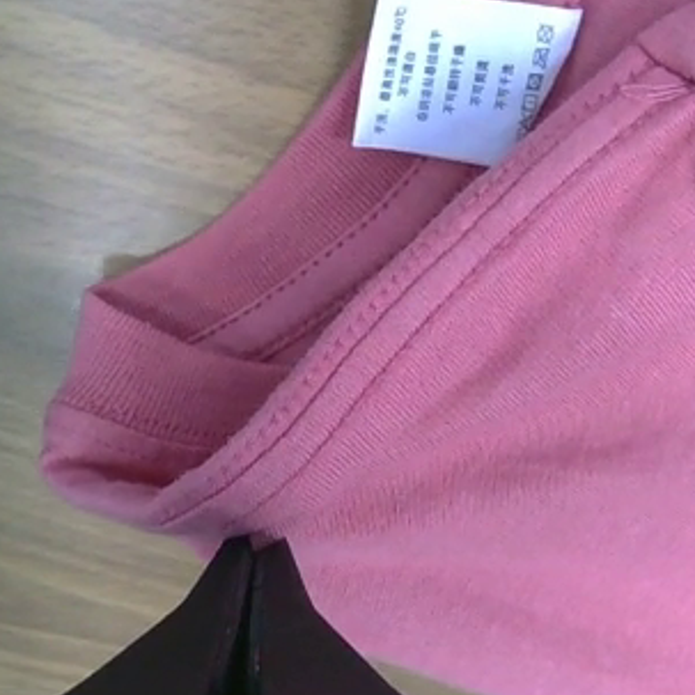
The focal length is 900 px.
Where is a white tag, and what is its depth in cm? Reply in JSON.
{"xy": [462, 69], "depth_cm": 14.3}
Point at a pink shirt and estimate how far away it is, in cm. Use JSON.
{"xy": [625, 420], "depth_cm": 16.9}
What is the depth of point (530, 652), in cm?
19.7
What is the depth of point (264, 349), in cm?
16.7
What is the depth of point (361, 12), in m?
0.149
